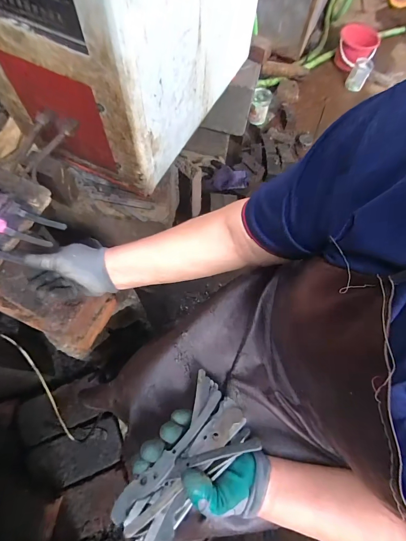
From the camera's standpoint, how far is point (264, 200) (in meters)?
0.33

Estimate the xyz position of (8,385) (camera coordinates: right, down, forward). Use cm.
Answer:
(-51.8, 30.5, 79.1)

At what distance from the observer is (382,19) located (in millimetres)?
1828

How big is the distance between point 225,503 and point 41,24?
26.18 inches

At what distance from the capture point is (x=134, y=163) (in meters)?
0.58

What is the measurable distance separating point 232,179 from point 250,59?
36.8 centimetres

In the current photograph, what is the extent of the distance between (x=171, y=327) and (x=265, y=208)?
64.8cm

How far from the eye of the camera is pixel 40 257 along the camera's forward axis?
440mm

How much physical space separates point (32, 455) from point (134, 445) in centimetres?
49.7

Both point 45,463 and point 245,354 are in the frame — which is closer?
point 245,354

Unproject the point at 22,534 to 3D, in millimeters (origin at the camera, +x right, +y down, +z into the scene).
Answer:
(-394, 577, 649)

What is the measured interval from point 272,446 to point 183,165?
75.3 cm

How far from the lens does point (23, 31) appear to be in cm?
43.5

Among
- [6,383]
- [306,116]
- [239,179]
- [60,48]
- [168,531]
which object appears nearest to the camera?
[168,531]

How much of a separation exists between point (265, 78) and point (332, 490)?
1469mm

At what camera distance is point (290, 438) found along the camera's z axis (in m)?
0.42

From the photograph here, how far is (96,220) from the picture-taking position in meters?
0.73

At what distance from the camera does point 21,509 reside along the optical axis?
0.67m

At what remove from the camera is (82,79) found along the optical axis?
45.7 cm

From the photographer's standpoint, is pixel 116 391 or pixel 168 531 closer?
pixel 168 531

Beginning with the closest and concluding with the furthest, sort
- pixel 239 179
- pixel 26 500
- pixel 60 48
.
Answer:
pixel 60 48 → pixel 26 500 → pixel 239 179

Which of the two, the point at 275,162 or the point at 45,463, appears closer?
the point at 45,463

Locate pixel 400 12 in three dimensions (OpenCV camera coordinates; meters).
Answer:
(1.232, -1.611, 1.857)
